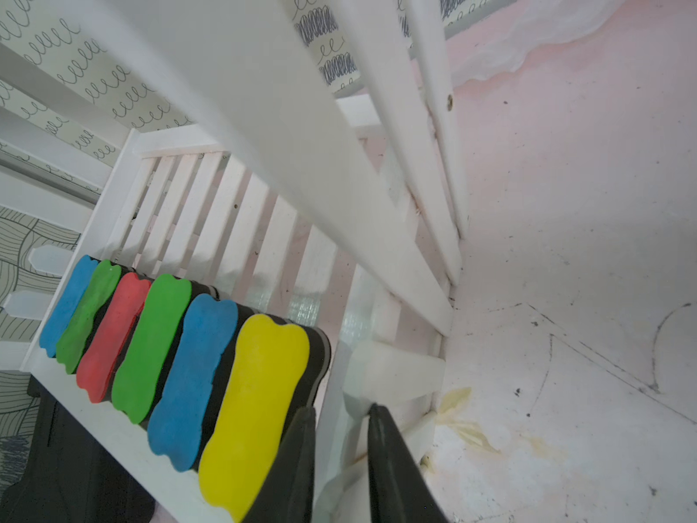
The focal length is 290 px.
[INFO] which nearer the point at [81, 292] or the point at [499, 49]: point at [81, 292]
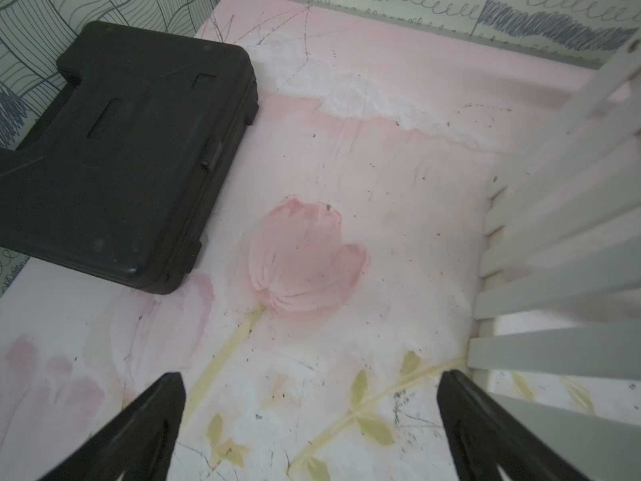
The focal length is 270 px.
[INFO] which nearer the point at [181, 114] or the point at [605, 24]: point at [181, 114]
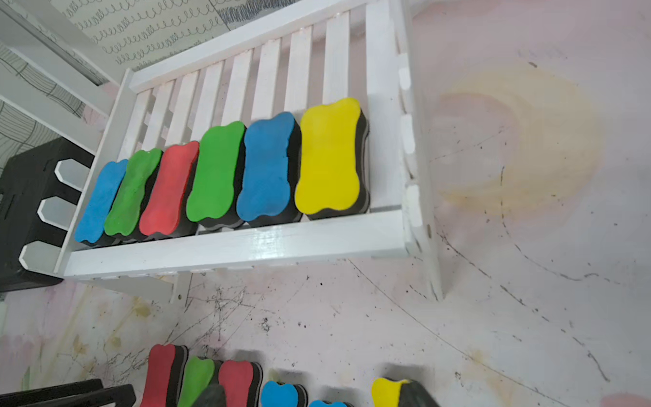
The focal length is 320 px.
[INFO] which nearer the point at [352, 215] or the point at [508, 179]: point at [352, 215]
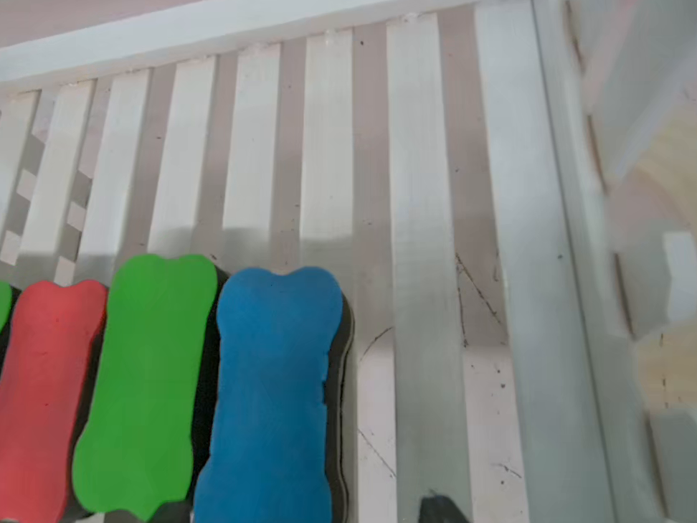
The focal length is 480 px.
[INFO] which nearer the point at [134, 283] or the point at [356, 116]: point at [134, 283]
